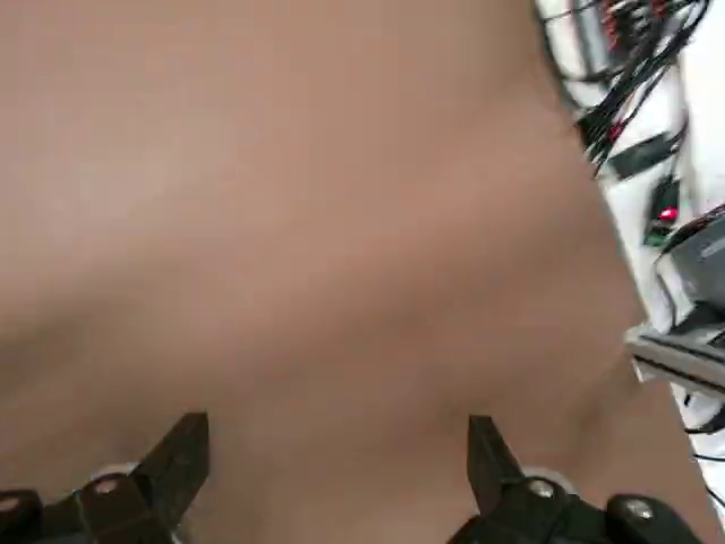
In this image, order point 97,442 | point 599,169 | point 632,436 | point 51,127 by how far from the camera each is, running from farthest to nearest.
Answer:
point 632,436, point 599,169, point 97,442, point 51,127

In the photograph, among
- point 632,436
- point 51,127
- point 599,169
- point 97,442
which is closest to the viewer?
point 51,127

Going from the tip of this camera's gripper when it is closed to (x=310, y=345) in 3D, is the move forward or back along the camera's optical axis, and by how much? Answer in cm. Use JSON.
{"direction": "forward", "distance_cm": 35.6}

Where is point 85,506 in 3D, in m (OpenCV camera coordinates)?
(-0.058, 0.048, 0.091)

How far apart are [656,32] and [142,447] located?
734 millimetres

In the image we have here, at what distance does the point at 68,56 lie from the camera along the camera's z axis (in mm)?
453

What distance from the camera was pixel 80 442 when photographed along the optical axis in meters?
0.486

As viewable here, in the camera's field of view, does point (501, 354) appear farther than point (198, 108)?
Yes

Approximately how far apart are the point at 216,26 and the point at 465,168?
0.315 metres

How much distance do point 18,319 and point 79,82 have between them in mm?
260

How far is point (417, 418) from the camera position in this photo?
53.6cm

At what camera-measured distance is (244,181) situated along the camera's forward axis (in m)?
0.488

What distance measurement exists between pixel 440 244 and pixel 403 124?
14.5cm

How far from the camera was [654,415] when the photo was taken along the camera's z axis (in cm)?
57.7

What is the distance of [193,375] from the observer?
19.59 inches

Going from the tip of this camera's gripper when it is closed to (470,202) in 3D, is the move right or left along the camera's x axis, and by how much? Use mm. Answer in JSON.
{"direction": "right", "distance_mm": 134}

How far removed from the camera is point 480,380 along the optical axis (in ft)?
1.777

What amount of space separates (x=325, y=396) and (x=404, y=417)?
10.1cm

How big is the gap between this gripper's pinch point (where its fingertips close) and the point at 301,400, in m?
0.378

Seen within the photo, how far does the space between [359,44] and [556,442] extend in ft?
1.774

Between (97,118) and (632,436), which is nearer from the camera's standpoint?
(97,118)

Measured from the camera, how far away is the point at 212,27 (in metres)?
0.468

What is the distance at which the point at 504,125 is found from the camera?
51.8cm

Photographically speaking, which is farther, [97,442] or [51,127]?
[97,442]

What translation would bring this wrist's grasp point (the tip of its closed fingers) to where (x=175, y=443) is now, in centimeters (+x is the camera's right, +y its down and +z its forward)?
(-4.4, -0.5, -3.6)

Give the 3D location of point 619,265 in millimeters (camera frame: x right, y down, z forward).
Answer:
(322, -16, 553)

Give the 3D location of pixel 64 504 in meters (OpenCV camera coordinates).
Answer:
(-0.069, 0.052, 0.100)
